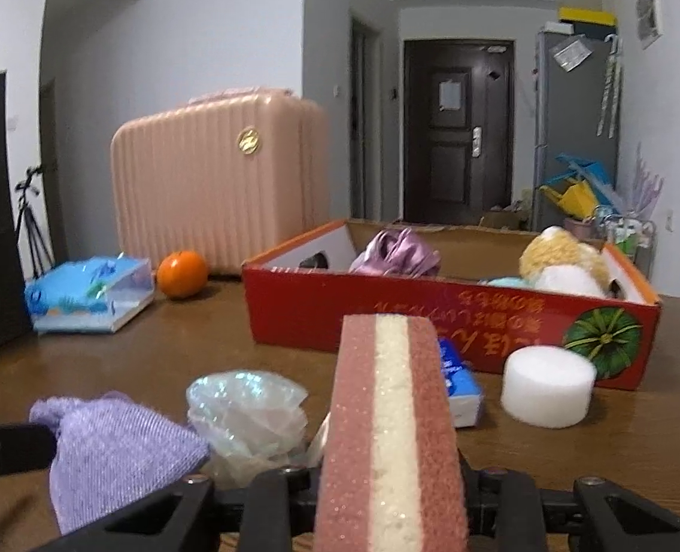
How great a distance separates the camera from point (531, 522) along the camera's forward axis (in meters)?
0.065

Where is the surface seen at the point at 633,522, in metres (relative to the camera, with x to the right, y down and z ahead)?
(0.057, 0.047, 0.063)

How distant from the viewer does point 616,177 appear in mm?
2497

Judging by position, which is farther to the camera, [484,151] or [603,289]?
[484,151]

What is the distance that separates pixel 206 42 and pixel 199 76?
0.883 ft

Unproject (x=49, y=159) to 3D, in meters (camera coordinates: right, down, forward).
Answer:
(-3.007, -1.310, 3.792)

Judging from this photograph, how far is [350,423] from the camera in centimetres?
9.9

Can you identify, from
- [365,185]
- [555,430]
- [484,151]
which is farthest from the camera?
[484,151]

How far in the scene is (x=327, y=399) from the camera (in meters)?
0.297

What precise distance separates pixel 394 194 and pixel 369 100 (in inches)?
45.31

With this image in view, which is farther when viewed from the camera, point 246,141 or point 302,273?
point 246,141

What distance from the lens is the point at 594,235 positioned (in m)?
1.953

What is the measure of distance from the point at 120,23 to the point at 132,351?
3929 mm

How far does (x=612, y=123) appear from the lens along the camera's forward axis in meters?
2.420

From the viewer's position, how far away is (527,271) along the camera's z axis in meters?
0.360

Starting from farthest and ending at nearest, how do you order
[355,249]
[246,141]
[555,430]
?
1. [355,249]
2. [246,141]
3. [555,430]

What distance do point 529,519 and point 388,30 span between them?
4.820 m

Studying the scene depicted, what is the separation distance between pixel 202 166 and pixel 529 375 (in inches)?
18.15

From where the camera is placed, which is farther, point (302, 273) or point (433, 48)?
point (433, 48)

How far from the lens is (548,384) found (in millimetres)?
242

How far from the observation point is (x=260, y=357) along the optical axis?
364 mm

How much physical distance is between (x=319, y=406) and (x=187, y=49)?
132.97 inches

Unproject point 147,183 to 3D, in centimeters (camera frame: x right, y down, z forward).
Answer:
(-27.3, -13.8, 58.2)
